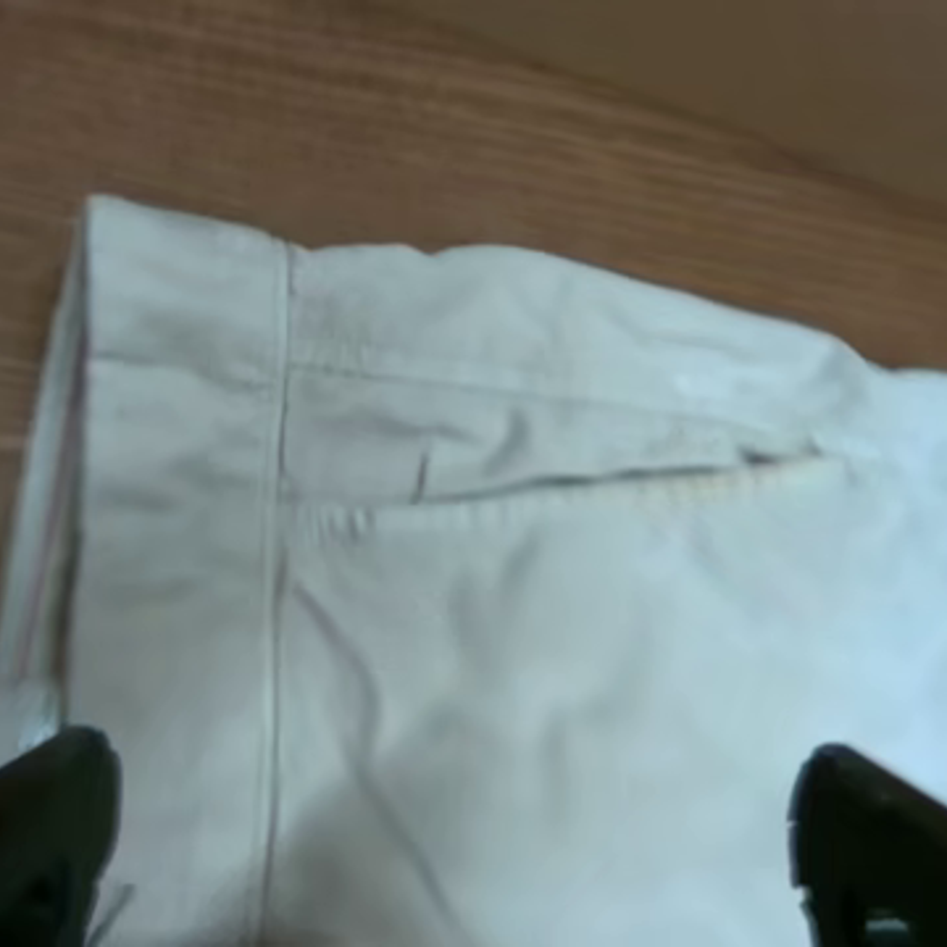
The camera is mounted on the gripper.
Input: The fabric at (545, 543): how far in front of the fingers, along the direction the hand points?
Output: 124 mm.
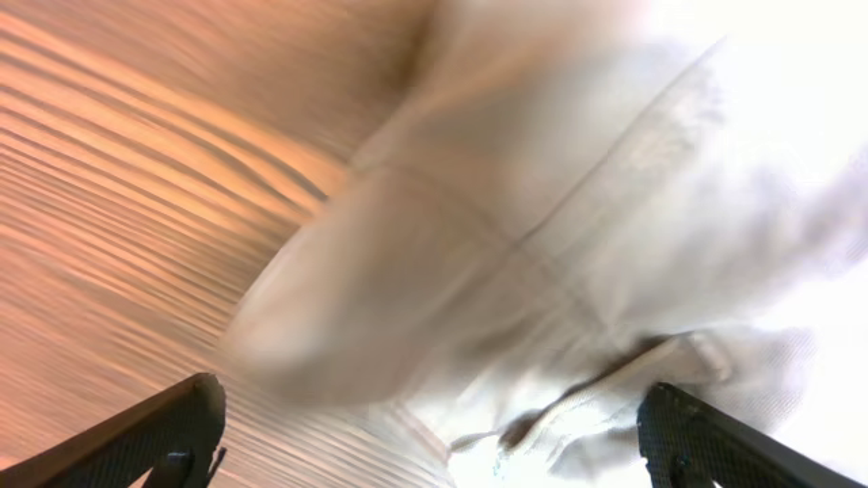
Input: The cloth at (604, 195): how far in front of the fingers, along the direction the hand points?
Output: 36 mm.
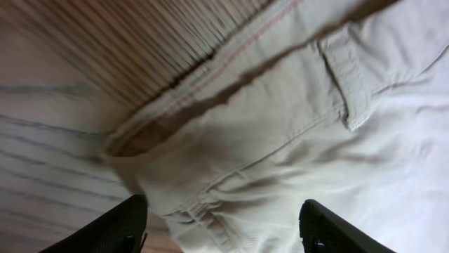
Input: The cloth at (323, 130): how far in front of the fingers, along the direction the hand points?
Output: 35 mm.
